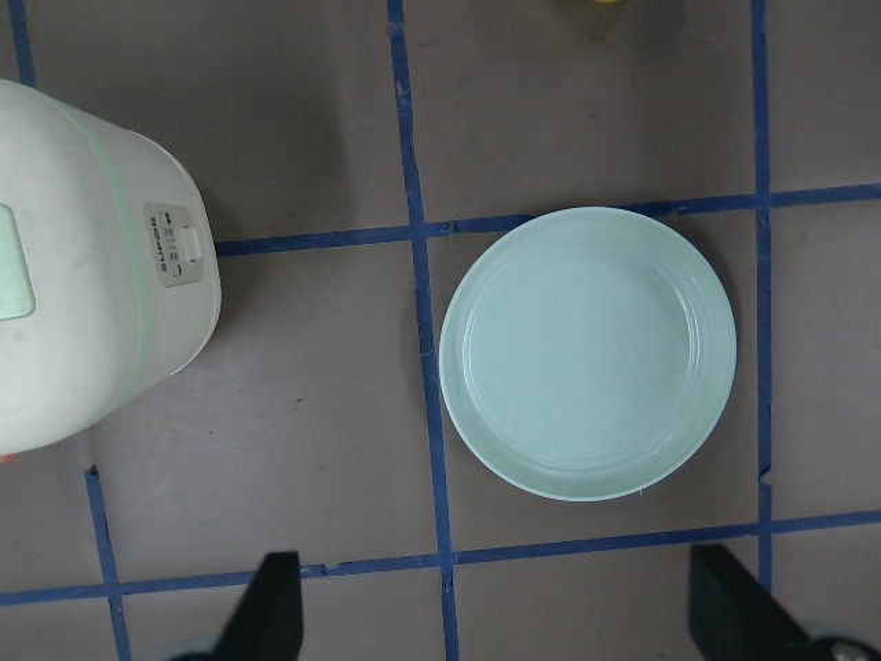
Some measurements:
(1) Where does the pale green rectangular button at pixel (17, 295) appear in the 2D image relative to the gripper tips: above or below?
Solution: above
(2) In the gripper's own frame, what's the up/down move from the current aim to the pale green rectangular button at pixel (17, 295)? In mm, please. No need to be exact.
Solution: up by 61
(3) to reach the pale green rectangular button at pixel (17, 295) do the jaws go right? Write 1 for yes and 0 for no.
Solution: 0
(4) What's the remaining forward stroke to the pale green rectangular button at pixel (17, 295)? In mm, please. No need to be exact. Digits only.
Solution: 102
